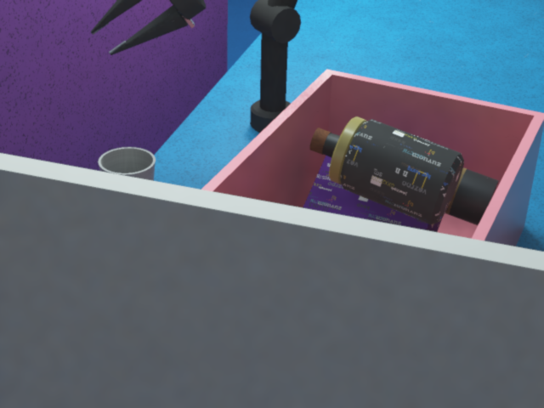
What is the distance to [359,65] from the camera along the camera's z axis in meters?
1.76

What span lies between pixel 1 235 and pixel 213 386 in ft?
0.60

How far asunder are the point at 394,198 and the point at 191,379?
0.46m

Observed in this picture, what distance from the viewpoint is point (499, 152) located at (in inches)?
49.46

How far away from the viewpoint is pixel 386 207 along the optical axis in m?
1.19

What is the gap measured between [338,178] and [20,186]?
1.731ft

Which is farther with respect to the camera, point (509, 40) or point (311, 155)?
point (509, 40)

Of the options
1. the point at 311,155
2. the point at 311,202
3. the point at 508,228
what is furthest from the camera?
the point at 311,155

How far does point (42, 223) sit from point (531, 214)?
0.85 m

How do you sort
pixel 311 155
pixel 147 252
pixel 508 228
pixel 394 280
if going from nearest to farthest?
pixel 394 280 → pixel 147 252 → pixel 508 228 → pixel 311 155

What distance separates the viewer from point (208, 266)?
24.70 inches

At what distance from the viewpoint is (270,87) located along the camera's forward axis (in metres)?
1.49

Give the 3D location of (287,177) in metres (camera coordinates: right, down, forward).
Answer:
(0.020, -0.035, 1.241)

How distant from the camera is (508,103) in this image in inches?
64.67

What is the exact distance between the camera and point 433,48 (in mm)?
1849

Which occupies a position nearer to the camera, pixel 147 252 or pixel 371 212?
pixel 147 252

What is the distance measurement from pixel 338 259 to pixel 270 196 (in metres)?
0.61

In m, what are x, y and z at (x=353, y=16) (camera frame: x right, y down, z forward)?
(0.168, -0.388, 1.985)

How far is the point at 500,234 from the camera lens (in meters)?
1.07

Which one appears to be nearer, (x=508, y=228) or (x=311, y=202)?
(x=508, y=228)

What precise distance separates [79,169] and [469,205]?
0.61 metres

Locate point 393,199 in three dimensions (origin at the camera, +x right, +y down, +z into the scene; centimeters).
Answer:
(13.7, -0.5, 108.0)

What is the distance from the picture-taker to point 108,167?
1.25m
